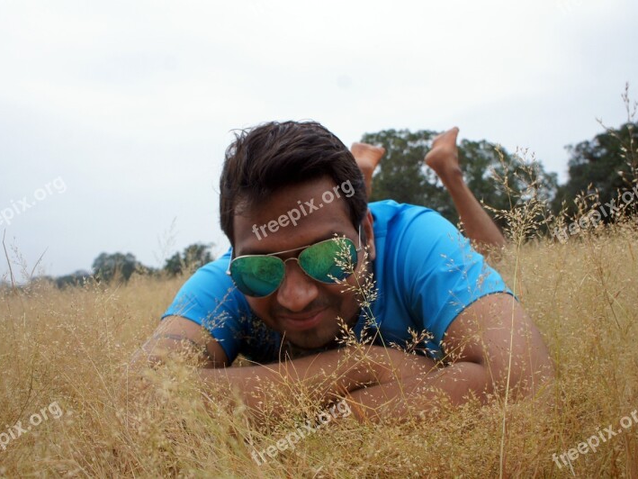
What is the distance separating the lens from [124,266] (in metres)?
6.64

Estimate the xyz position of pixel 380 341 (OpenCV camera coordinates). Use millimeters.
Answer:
(323, 539, 2720)

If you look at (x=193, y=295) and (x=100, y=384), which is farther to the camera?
(x=193, y=295)

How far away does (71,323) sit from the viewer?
1.84 metres

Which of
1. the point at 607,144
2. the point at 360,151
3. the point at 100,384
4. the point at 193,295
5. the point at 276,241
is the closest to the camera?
the point at 100,384

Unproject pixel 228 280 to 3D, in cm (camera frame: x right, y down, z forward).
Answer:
(-53, 24, 299)

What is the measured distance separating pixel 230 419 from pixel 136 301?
3356 mm

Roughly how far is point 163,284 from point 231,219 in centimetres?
368

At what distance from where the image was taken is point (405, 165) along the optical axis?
823 inches

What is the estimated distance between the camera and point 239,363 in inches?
123

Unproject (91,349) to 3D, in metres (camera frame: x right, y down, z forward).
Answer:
(-0.74, 0.36, 1.69)

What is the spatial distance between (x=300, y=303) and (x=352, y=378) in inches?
17.6

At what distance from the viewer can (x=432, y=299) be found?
2.28 meters

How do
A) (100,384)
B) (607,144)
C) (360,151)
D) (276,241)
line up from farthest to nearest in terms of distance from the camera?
(607,144) > (360,151) > (276,241) > (100,384)

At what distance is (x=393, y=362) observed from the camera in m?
1.99

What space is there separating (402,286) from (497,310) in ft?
2.47

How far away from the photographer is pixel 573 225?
1768 millimetres

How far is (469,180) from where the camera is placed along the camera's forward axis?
62.9 feet

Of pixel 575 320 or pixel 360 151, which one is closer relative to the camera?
pixel 575 320

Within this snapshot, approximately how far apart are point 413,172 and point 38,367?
1968cm

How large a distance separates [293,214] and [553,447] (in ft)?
4.73

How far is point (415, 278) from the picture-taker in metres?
2.45

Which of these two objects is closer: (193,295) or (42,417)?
(42,417)
